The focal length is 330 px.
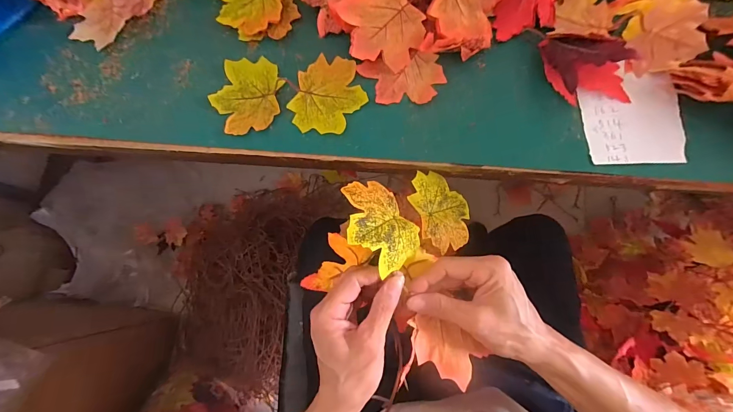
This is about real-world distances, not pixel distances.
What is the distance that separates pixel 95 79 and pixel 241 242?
0.536 metres

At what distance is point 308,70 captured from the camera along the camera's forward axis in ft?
1.253

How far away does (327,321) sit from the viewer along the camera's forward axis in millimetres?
284

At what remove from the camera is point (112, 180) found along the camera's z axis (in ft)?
3.351

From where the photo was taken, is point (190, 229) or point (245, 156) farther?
point (190, 229)

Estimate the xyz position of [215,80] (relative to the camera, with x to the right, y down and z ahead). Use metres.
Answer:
(-0.180, -0.149, 0.392)

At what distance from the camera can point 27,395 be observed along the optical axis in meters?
0.508

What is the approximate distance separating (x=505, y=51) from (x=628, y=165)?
0.175 m

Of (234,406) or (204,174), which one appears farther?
(204,174)

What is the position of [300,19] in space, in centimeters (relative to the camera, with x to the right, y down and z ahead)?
(-8.0, -22.7, 40.2)

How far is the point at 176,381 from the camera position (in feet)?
2.568

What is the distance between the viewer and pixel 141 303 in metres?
0.990

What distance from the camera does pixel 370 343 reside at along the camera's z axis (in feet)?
0.898

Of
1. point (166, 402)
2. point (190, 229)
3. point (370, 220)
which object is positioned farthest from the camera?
point (190, 229)

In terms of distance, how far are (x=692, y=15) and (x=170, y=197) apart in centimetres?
119.8

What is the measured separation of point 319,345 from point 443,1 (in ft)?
1.175

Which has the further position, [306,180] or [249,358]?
[306,180]

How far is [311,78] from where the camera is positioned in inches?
15.00

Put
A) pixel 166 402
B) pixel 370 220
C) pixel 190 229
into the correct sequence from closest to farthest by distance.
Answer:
pixel 370 220 → pixel 166 402 → pixel 190 229

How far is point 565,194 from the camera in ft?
3.281

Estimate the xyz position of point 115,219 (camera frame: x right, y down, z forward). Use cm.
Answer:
(-75.8, 4.0, 99.7)

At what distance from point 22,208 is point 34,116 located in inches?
30.70

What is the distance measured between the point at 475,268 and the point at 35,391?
0.700 m
